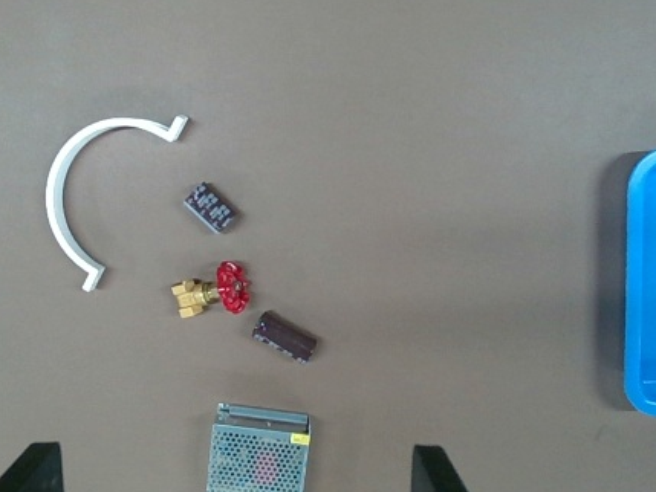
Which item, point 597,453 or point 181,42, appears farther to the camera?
point 597,453

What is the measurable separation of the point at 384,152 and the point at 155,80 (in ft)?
0.777

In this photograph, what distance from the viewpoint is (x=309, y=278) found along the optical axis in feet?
1.991

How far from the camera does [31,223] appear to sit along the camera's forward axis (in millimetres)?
585

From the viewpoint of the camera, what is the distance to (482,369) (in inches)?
24.75

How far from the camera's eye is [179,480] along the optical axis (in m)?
0.630

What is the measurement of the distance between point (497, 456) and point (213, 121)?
1.503 ft

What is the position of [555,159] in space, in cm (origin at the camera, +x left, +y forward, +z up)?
(-22.2, 60.3, 8.5)

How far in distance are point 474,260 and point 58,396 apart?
1.511 feet

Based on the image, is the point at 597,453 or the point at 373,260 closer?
the point at 373,260

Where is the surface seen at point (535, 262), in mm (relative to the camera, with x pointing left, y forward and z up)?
(-208, 616, -16)

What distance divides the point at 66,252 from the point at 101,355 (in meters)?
0.119

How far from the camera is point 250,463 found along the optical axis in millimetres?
594

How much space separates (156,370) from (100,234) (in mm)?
155

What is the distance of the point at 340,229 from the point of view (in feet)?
1.975

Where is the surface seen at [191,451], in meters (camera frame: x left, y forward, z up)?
(0.147, 0.626, -0.223)

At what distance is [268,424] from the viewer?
0.604 meters

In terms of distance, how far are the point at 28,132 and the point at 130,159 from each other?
10.8 cm

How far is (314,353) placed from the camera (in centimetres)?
61.8

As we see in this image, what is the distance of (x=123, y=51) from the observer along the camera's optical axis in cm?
56.7

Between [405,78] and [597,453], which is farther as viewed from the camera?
[597,453]
